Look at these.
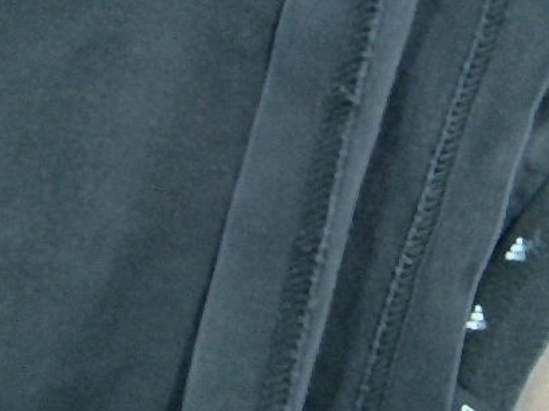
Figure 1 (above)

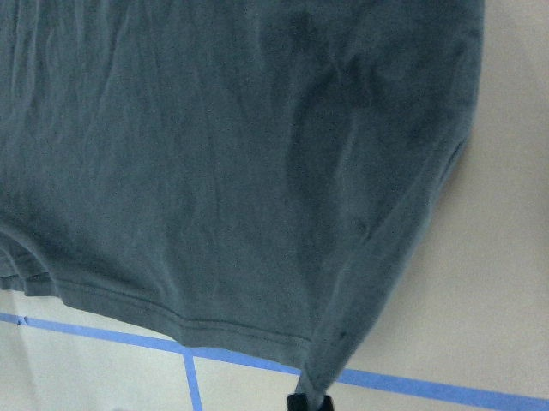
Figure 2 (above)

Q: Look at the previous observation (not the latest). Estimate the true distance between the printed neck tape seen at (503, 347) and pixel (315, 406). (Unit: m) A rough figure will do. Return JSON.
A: {"answer_m": 0.05}
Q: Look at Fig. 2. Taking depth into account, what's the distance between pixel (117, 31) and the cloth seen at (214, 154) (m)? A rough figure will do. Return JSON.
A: {"answer_m": 0.12}
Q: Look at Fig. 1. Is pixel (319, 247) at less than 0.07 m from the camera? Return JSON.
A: {"answer": false}
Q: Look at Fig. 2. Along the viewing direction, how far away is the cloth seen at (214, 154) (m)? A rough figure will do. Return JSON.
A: {"answer_m": 0.25}
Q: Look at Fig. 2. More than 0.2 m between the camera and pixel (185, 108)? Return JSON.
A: {"answer": true}
